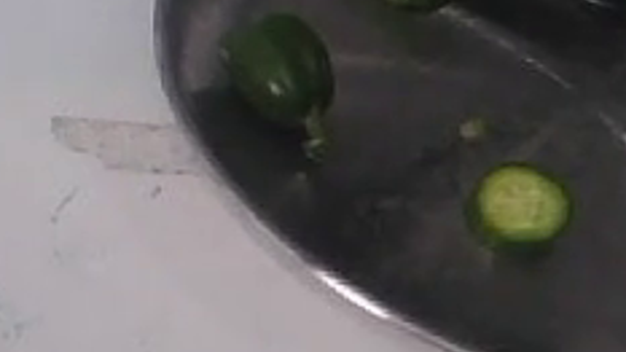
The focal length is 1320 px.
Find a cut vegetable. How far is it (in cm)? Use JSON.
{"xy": [517, 210], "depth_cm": 33.0}
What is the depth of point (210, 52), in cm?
38.2
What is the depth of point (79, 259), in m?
0.315
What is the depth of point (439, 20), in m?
0.409
